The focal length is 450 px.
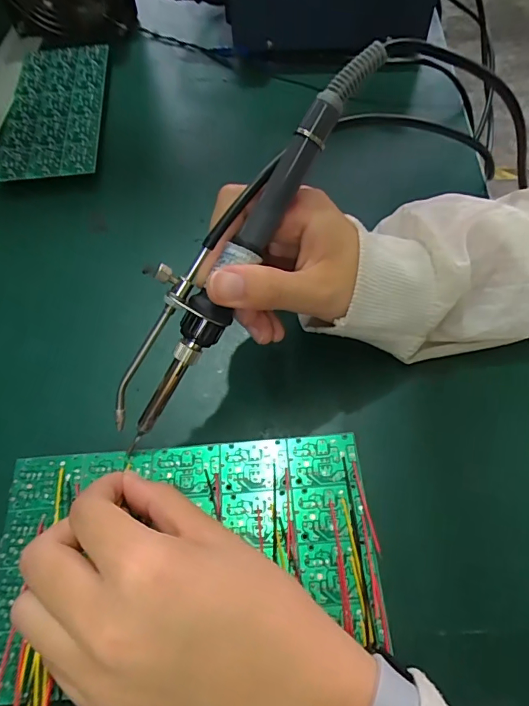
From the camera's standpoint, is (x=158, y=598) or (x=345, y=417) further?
(x=345, y=417)

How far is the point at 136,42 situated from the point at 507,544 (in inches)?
20.39

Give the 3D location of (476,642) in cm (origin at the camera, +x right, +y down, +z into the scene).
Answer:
(9.5, 13.0, 20.3)

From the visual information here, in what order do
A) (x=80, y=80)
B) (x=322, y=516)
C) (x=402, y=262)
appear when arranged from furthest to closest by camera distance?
1. (x=80, y=80)
2. (x=402, y=262)
3. (x=322, y=516)

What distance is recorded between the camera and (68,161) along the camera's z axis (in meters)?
0.347

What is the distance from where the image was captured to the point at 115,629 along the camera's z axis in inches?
5.61

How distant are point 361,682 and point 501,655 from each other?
88 mm

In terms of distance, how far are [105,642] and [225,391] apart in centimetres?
14.5

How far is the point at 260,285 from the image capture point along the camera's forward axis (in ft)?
0.644

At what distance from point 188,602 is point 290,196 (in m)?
0.170

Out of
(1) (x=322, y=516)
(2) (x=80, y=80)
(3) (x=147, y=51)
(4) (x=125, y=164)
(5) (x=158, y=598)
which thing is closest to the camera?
(5) (x=158, y=598)

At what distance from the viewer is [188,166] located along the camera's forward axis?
14.40 inches

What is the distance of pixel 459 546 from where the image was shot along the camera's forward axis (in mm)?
225

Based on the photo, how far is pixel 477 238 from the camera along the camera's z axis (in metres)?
0.248

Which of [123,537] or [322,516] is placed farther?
[322,516]

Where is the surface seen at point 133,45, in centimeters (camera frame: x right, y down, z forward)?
(-12.8, -29.9, 44.1)

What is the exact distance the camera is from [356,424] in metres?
0.253

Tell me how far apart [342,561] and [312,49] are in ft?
1.375

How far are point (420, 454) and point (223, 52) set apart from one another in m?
0.393

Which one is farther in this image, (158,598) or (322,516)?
(322,516)

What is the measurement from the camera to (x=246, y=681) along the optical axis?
148 mm

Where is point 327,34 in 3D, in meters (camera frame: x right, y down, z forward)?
(0.056, -0.283, 0.402)

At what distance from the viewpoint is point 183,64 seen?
426 mm
